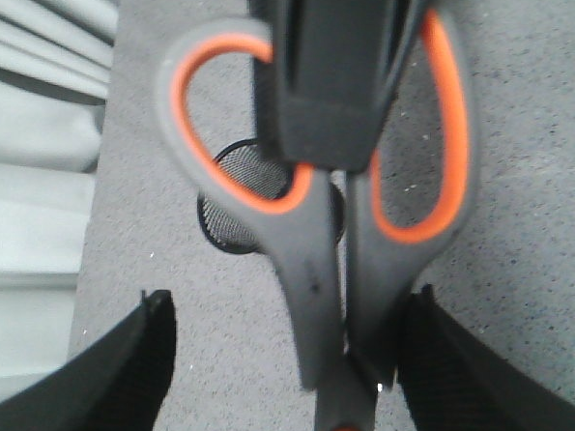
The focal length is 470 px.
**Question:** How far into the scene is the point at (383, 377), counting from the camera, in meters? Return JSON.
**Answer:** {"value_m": 0.115}

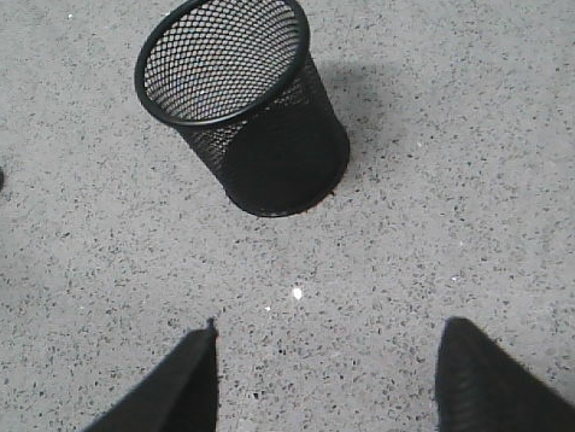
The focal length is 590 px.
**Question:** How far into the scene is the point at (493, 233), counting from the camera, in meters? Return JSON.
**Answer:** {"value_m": 0.295}

